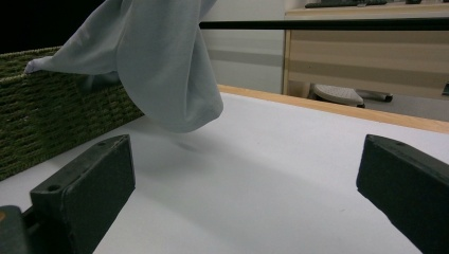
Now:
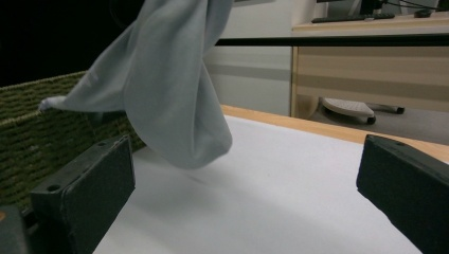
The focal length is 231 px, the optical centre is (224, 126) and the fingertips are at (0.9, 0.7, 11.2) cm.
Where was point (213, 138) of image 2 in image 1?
[205, 101]
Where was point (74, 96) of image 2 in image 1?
[63, 55]
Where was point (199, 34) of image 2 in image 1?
out of view
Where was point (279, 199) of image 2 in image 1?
[268, 162]
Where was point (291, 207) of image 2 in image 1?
[281, 170]
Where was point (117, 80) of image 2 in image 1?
[109, 39]
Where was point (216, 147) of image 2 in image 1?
[208, 111]
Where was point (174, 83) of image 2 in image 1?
[169, 42]
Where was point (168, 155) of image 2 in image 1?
[160, 117]
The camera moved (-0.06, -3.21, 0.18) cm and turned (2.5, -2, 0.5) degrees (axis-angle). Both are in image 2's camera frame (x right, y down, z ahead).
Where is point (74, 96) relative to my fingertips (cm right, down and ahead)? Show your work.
In image 1: (63, 55)
Lens distortion: small
With the camera's turn undone = (63, 55) rotated by (-2.5, 2, -0.5) degrees = (76, 69)
Parallax in y = 69 - 96 = -27 px
Pixels from centre = 69 - 126 = -57 px
Depth = (focal length * move down - pixels from centre * move ahead) / parallax = (231 * (-3.21) - (-57) * 0.18) / (-27) = (-741.51 - (-10.26)) / (-27) = -731.25 / (-27) = 27.1 cm
Right of the camera = (x - centre x) * depth / focal length = (74 - 224) * 27.1 / 231 = -17.6 cm
Down from the camera = (y - centre y) * depth / focal length = (96 - 126) * 27.1 / 231 = -3.5 cm
Offset = (right, down, depth) - fingertips = (-17.6, -3.5, 27.1) - (0.9, 0.7, 11.2) = (-18.5, -4.2, 15.9) cm
Is that point where the fingertips would close? no
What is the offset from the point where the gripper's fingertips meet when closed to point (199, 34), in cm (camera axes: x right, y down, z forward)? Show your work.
In image 1: out of view, so can't triangulate
Estimated depth ≈ 21.4 cm
Right of the camera = (x - centre x) * depth / focal length = (199 - 224) * 21.4 / 231 = -2.3 cm
Down from the camera = (y - centre y) * depth / focal length = (34 - 126) * 21.4 / 231 = -8.5 cm
Offset = (right, down, depth) - fingertips = (-2.3, -8.5, 21.4) - (0.9, 0.7, 11.2) = (-3.2, -9.2, 10.2) cm
Is that point where the fingertips would close? no
